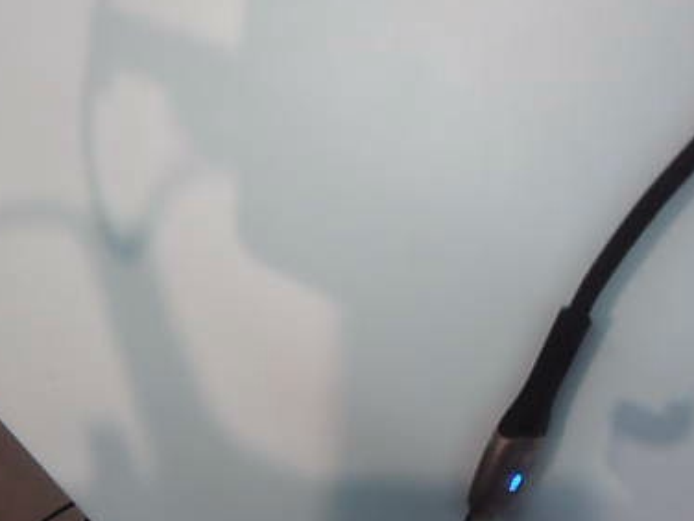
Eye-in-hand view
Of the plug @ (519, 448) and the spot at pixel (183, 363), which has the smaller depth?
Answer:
The plug @ (519, 448)
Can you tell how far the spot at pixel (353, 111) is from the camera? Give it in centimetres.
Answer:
16.7 cm
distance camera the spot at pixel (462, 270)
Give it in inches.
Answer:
6.4 in
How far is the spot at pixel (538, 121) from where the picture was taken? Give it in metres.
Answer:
0.148 m
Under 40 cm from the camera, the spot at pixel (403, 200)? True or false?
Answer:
True
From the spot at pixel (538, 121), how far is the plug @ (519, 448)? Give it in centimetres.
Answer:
6.0 cm
